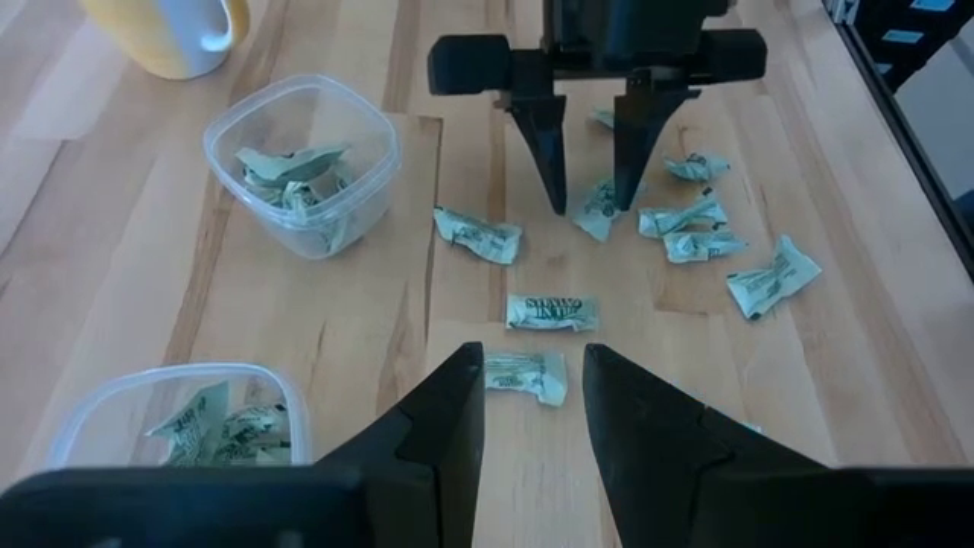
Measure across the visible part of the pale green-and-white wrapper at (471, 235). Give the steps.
Physical size ≈ 4.9 cm
Endpoints: (437, 227), (518, 247)
Size in pixels = √((518 − 437)² + (247 − 227)²) = 83 px
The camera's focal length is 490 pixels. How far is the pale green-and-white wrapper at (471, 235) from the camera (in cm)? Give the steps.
Depth = focal length × physical size / size in pixels = 490 × 4.9 / 83 = 28.9 cm
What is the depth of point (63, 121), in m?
0.307
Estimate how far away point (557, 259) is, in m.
0.300
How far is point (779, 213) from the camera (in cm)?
33.8
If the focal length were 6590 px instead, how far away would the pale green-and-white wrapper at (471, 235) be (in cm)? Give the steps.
Depth = focal length × physical size / size in pixels = 6590 × 4.9 / 83 = 389.0 cm
